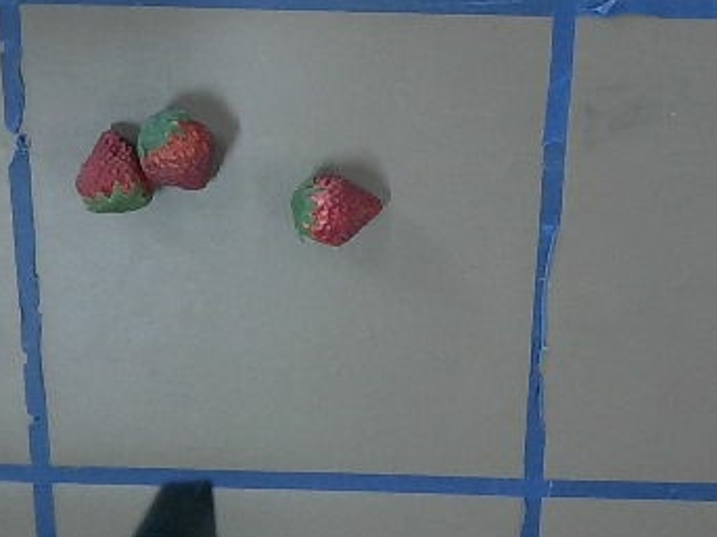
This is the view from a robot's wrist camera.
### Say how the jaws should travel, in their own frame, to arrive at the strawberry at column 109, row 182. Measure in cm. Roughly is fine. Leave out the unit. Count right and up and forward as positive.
-15, 2, 25

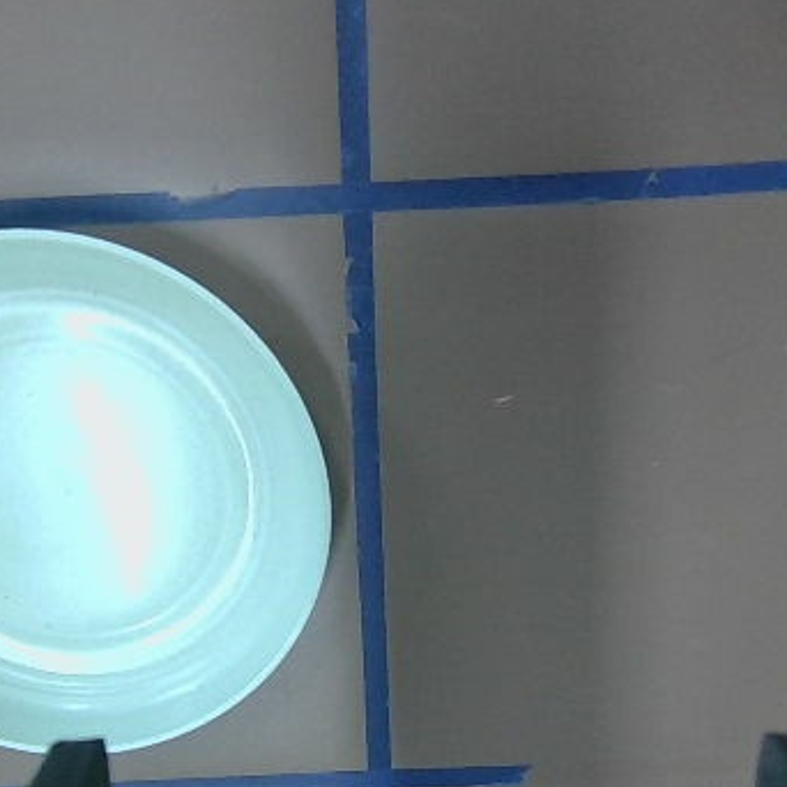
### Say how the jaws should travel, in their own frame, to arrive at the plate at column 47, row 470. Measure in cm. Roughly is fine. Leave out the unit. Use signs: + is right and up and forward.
-13, 0, 24

